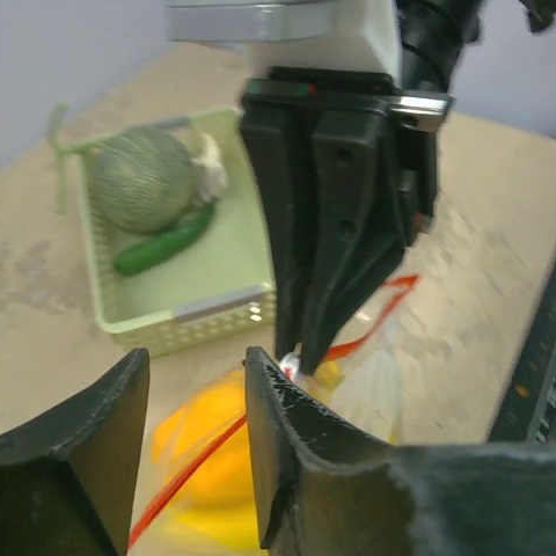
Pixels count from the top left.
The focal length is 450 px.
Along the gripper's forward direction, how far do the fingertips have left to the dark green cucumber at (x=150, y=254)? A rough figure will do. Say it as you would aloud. two hundred eighty-five millimetres
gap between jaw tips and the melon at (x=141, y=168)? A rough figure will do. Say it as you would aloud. three hundred fifty-seven millimetres
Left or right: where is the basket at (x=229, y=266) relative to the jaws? right
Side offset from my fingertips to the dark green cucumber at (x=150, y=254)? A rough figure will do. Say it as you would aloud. left seventy millimetres
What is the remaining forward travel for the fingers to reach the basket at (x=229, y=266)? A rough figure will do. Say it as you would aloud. two hundred seventy-nine millimetres
